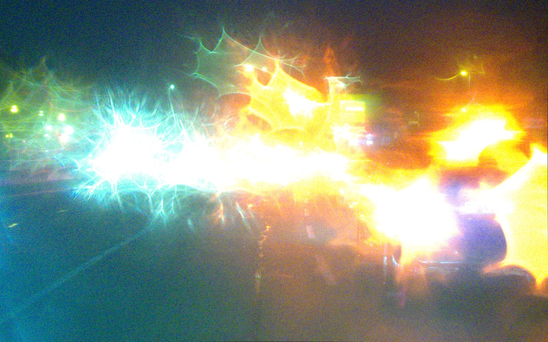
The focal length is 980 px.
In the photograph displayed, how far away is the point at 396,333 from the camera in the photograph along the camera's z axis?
8.64 metres

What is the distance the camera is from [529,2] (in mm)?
27149

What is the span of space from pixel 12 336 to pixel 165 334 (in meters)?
1.24

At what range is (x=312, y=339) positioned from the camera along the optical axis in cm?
792

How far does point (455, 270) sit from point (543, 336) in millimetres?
1056

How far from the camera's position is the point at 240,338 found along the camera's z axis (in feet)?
26.0

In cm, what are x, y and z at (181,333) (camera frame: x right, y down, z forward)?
(-75, 137, 811)

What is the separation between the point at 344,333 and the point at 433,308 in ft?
4.32

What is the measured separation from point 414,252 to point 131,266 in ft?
16.3

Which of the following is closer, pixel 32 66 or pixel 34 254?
pixel 34 254

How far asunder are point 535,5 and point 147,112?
96.1ft

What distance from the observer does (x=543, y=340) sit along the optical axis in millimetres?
8394

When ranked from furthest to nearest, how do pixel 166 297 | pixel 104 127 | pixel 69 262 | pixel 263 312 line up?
pixel 104 127, pixel 69 262, pixel 166 297, pixel 263 312

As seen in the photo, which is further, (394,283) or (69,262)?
(69,262)

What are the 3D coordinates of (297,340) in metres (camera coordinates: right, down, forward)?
(0.21, 1.40, 7.97)

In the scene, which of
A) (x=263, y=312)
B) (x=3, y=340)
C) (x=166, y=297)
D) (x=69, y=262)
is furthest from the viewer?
(x=69, y=262)

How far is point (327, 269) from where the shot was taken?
1254 cm

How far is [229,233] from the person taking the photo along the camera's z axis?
18.6 meters

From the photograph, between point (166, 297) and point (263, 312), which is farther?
point (166, 297)

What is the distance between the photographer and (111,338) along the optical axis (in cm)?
791

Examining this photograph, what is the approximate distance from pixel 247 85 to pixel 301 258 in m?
50.7

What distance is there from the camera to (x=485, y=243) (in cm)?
919

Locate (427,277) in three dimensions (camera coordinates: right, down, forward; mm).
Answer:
(1482, 1041, 9306)
